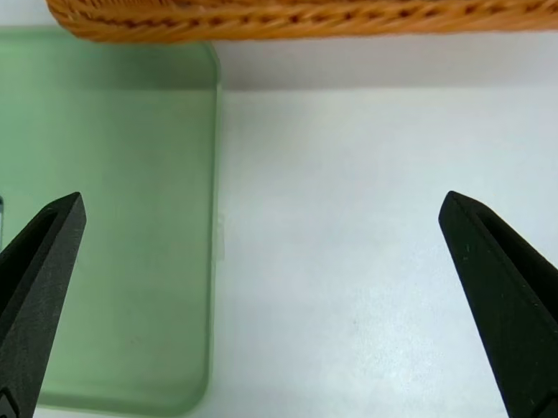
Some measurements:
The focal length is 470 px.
The camera's distance to the spot at pixel 180,291 comes out to 32 centimetres.
The vector from the spot at pixel 0,22 to the spot at pixel 544,115 has a length of 37 centimetres.
From where the picture was taken, the spot at pixel 509,114 is about 32 centimetres away.
The depth of the spot at pixel 423,307 is 32 centimetres.
Measured point to point, the spot at pixel 421,300 and the spot at pixel 317,319 are 7 centimetres apart.
